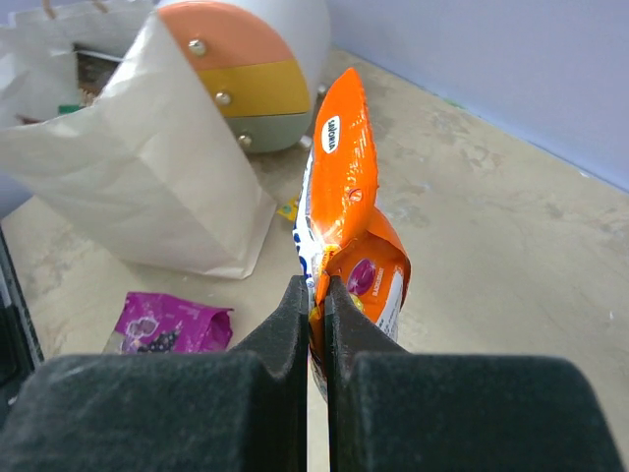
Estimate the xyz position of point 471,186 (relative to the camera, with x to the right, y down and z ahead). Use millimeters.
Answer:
(202, -74, 517)

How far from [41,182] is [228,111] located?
26.2 cm

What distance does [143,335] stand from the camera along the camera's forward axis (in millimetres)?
460

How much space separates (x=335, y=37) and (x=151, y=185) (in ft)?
1.814

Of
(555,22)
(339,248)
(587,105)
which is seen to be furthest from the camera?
(587,105)

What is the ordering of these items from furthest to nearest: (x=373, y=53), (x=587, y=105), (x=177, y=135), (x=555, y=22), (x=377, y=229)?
(x=373, y=53) > (x=587, y=105) > (x=555, y=22) > (x=177, y=135) > (x=377, y=229)

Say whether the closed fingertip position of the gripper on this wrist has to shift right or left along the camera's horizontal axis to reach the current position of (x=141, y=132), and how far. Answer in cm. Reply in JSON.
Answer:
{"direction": "left", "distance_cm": 15.1}

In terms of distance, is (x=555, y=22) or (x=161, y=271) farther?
(x=161, y=271)

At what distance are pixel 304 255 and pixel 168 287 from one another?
0.473 m

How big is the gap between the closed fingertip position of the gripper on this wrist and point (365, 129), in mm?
66

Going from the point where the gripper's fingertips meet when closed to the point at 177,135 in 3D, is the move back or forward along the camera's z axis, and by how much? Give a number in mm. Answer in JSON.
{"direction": "forward", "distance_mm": 213}

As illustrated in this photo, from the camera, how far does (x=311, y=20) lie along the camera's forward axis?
50.5 cm

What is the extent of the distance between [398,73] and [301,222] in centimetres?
60.5

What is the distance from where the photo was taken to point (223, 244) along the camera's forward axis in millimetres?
466

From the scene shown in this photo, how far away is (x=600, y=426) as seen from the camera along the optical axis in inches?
1.22

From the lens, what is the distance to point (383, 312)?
0.163 m

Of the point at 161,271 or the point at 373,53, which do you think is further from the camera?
the point at 373,53

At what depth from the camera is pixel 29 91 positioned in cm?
46.8

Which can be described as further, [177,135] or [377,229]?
[177,135]

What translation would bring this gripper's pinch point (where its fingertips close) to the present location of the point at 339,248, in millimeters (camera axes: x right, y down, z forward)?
(8, -13, -15)

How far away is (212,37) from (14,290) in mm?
530

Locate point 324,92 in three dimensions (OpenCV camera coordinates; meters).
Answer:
(0.007, -0.258, 0.670)

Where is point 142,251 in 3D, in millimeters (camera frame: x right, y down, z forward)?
(-223, 12, 478)

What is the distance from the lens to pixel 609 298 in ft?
1.334

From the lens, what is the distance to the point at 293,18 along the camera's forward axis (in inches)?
18.48

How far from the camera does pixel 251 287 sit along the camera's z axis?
0.523 meters

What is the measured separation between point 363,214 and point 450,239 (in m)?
0.373
